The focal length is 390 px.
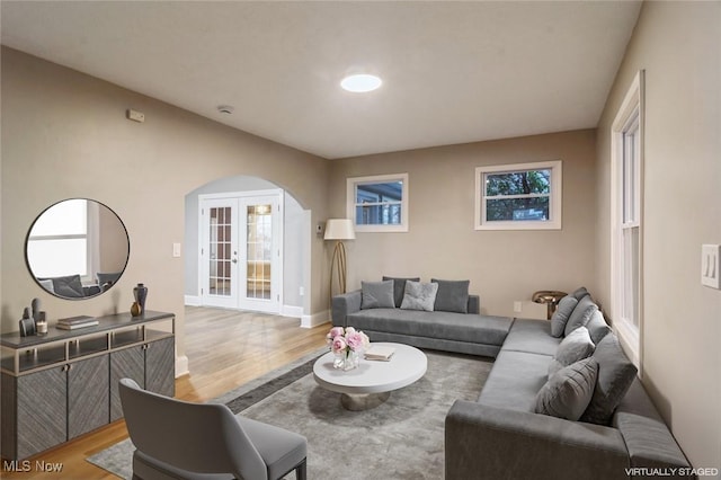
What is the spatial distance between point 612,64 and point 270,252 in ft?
18.8

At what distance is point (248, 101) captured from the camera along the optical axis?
364 centimetres

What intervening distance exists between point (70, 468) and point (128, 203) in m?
2.02

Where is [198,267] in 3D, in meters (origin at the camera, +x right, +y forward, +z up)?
(-3.29, 7.86, -0.56)

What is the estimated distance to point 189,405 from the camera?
4.39 ft

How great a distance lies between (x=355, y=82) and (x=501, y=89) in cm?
128

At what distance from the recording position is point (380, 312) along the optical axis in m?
4.84

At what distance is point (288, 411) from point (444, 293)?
265 centimetres

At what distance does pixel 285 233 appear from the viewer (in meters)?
6.77

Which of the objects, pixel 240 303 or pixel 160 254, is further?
pixel 240 303

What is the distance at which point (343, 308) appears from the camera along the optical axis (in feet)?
16.0

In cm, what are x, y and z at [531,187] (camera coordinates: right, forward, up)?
(222, 503, 68)

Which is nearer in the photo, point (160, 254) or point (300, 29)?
point (300, 29)

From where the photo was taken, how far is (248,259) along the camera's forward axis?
7379mm

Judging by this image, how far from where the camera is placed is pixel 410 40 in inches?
98.5

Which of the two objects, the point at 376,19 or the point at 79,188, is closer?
the point at 376,19

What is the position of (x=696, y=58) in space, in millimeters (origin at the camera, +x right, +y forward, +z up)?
(1156, 1327, 626)

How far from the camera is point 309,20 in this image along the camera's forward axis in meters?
2.28

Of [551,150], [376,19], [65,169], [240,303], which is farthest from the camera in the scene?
[240,303]

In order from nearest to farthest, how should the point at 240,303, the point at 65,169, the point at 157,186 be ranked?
the point at 65,169, the point at 157,186, the point at 240,303

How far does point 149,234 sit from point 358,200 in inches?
132

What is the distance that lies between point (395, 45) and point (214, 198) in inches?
239

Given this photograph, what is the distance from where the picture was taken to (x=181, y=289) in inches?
152
